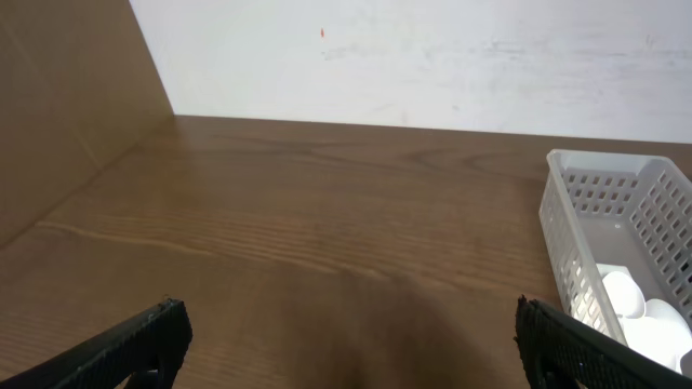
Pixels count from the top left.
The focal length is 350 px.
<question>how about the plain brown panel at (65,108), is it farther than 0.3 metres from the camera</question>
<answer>yes</answer>
